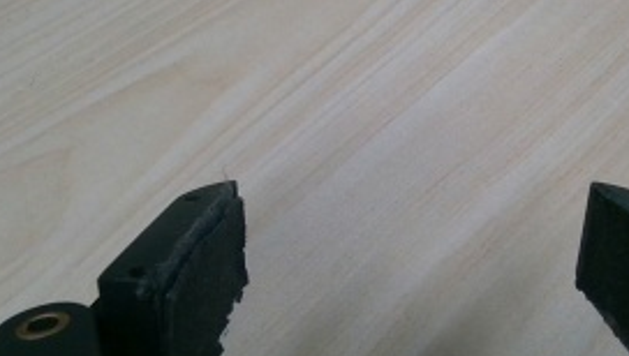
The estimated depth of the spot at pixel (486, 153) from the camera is 0.15 metres.
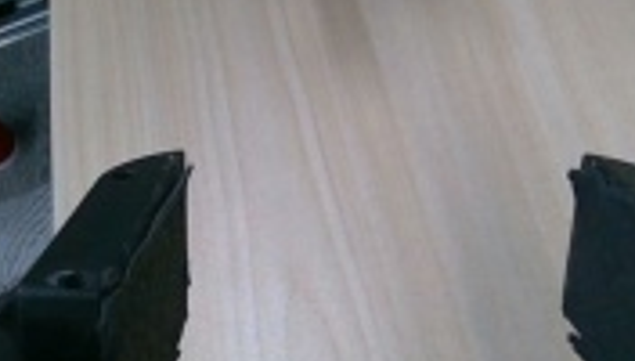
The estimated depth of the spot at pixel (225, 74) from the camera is 0.24 metres.
